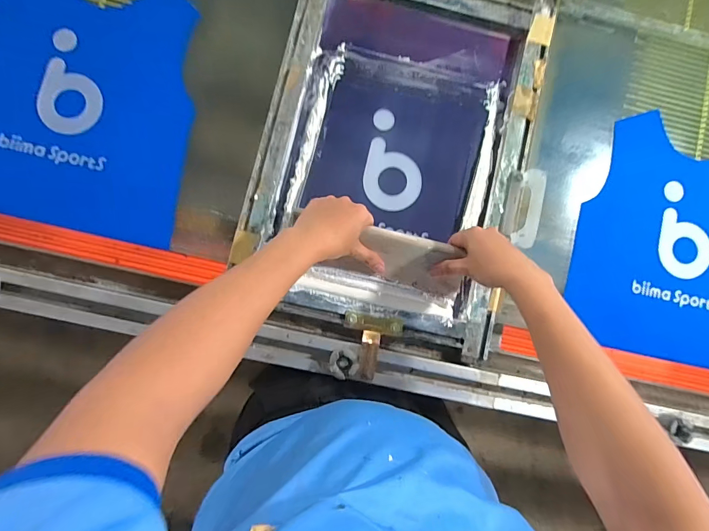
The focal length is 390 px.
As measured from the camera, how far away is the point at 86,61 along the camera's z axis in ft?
2.025

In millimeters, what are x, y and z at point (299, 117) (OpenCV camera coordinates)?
(-84, -232, 604)

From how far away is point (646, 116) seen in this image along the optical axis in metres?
0.613

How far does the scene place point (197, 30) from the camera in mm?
606

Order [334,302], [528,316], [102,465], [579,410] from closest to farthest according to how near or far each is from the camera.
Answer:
1. [102,465]
2. [579,410]
3. [528,316]
4. [334,302]

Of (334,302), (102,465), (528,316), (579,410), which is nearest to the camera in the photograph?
(102,465)

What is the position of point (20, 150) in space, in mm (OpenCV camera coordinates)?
(-502, -177, 617)

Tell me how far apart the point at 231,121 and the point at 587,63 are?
23.12 inches

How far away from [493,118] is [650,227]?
32.1 centimetres

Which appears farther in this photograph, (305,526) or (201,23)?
(201,23)

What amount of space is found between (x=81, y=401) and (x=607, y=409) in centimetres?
41.1

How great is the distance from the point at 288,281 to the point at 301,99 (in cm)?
33.3

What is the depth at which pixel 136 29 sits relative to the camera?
0.613 metres

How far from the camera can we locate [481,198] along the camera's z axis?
59.9cm

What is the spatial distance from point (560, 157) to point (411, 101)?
0.880 feet

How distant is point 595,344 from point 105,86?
762 millimetres

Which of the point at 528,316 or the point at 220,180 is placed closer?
the point at 528,316

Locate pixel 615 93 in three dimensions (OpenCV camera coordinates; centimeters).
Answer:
(44.0, -29.0, 61.0)

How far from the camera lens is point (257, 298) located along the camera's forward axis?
0.380m

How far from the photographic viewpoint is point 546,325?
397 mm

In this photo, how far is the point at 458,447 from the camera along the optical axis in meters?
0.409

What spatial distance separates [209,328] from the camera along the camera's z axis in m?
0.332
